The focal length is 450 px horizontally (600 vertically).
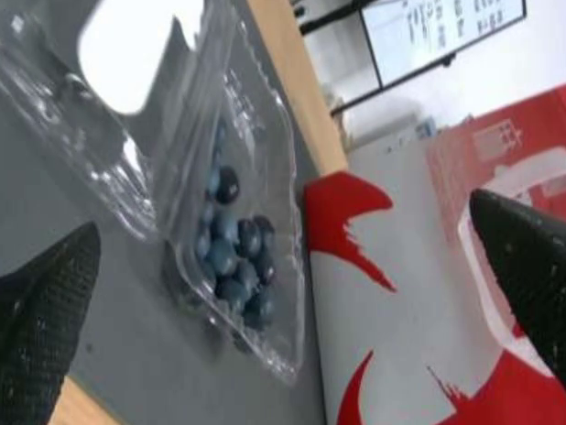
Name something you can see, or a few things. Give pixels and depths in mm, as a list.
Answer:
- container [236, 250]: 264 mm
- lid [140, 32]: 206 mm

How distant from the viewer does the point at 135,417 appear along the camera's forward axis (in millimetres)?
187

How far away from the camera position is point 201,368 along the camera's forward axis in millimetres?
242

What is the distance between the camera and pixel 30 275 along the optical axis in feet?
0.290

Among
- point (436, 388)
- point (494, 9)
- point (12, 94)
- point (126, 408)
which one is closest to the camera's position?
point (12, 94)

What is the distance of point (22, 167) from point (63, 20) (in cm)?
5.8

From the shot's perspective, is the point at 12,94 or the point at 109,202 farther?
the point at 109,202

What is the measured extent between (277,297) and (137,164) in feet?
0.366

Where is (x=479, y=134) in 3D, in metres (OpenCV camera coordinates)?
(0.194, -0.059, 0.454)

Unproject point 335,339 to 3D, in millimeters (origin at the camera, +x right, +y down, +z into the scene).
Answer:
(49, 90, 434)

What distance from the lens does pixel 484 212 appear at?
0.116 metres

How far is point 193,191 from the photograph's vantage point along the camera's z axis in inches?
9.14

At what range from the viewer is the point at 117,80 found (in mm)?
187

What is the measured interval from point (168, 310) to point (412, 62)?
2.870 metres

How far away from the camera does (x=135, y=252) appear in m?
0.209

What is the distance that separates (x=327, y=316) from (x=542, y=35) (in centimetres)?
289.3

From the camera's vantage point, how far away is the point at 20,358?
0.078m

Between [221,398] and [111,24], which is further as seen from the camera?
[221,398]
